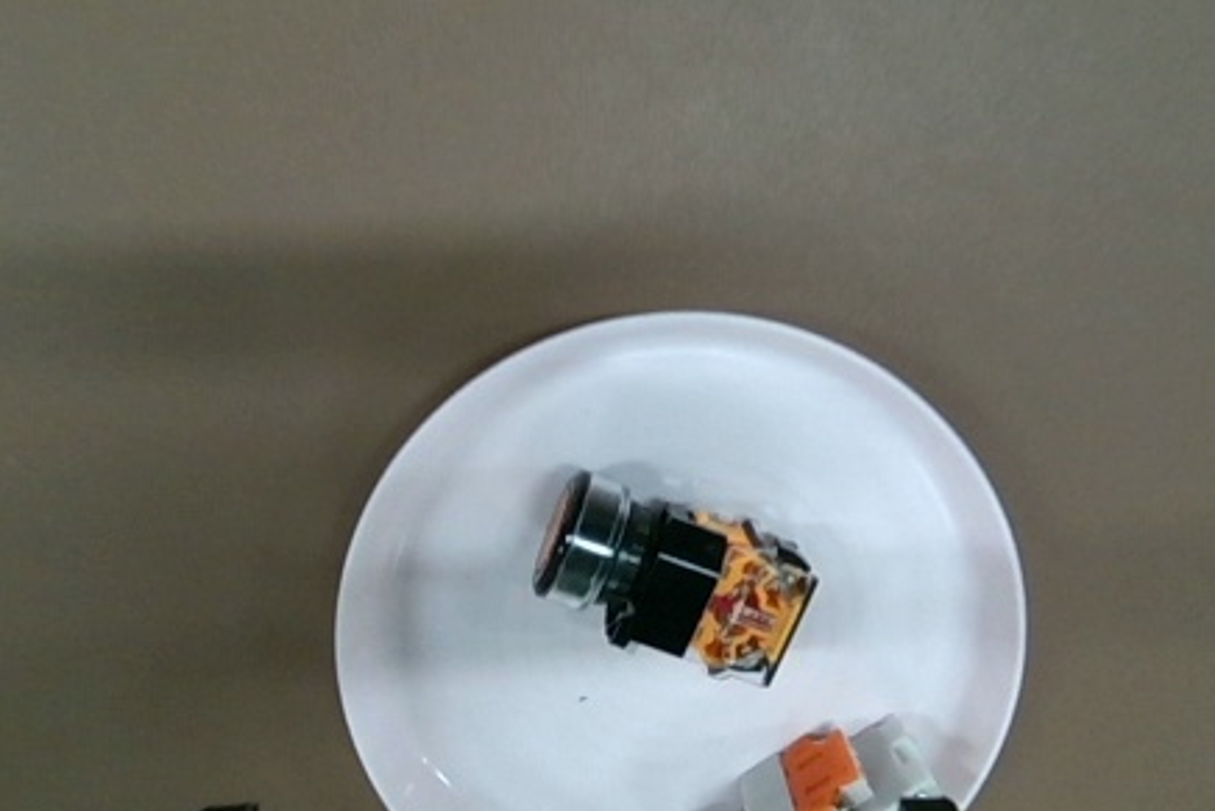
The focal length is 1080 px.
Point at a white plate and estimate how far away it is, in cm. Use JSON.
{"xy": [547, 759], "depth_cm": 31.0}
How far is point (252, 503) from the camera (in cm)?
29.5
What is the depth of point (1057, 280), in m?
0.29
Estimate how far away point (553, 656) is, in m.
0.30
